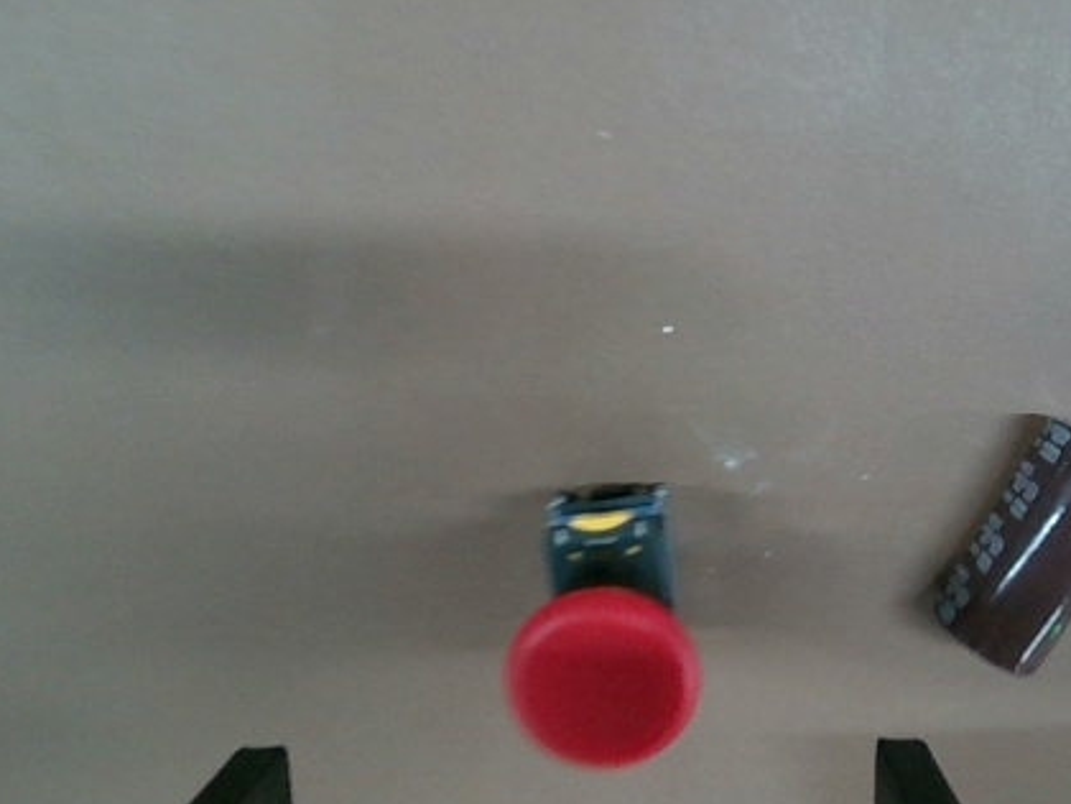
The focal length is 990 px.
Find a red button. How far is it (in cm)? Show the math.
Location: (605, 662)
Endpoints: (508, 677), (699, 677)
Apparent size = 699 - 508 = 191 px
Actual size ≈ 3.8 cm
Distance from the camera = focal length * actual size / apparent size = 990 * 3.8 / 191 = 19.7 cm
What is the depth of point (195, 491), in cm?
26.3
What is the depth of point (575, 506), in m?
0.25
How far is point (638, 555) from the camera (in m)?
0.23
